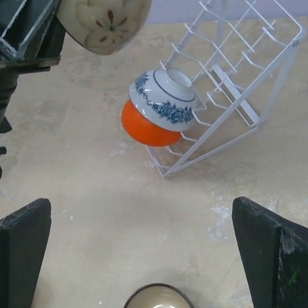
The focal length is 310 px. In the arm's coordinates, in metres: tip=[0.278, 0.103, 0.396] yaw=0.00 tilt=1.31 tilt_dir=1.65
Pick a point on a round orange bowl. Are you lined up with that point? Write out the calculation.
Round orange bowl: pixel (149, 134)
Going straight down, the gripper lands at: (210, 271)
Error right in the image: about -0.067 m
Error up in the image: about 0.196 m
Image right, in the arm's axes = (cos(yaw), sin(yaw)) = (cos(0.00), sin(0.00)) = (1.000, 0.000)
Image up, in the arm's axes = (-sin(yaw), cos(yaw)) = (0.000, 1.000)
Move = error right * image right + error up * image up = -0.067 * (1.000, 0.000) + 0.196 * (0.000, 1.000) = (-0.067, 0.196) m
Target = tip + move = (0.278, 0.103) + (-0.067, 0.196) = (0.211, 0.299) m
Length of the move = sqrt((-0.067)^2 + 0.196^2) = 0.207 m
Lined up (within 0.02 m)? 0.207 >= 0.02, so no
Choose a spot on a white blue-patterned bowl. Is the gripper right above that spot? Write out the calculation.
White blue-patterned bowl: pixel (162, 100)
Going straight down, the gripper lands at: (210, 271)
Error right in the image: about -0.035 m
Error up in the image: about 0.225 m
Image right, in the arm's axes = (cos(yaw), sin(yaw)) = (cos(0.00), sin(0.00)) = (1.000, 0.000)
Image up, in the arm's axes = (-sin(yaw), cos(yaw)) = (0.000, 1.000)
Move = error right * image right + error up * image up = -0.035 * (1.000, 0.000) + 0.225 * (0.000, 1.000) = (-0.035, 0.225) m
Target = tip + move = (0.278, 0.103) + (-0.035, 0.225) = (0.243, 0.328) m
Length of the move = sqrt((-0.035)^2 + 0.225^2) = 0.228 m
Lined up (within 0.02 m)? 0.228 >= 0.02, so no
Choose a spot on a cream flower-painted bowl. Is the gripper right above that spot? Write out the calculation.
Cream flower-painted bowl: pixel (106, 10)
Going straight down, the gripper lands at: (210, 271)
Error right in the image: about -0.039 m
Error up in the image: about 0.179 m
Image right, in the arm's axes = (cos(yaw), sin(yaw)) = (cos(0.00), sin(0.00)) = (1.000, 0.000)
Image up, in the arm's axes = (-sin(yaw), cos(yaw)) = (0.000, 1.000)
Move = error right * image right + error up * image up = -0.039 * (1.000, 0.000) + 0.179 * (0.000, 1.000) = (-0.039, 0.179) m
Target = tip + move = (0.278, 0.103) + (-0.039, 0.179) = (0.239, 0.282) m
Length of the move = sqrt((-0.039)^2 + 0.179^2) = 0.183 m
Lined up (within 0.02 m)? 0.183 >= 0.02, so no
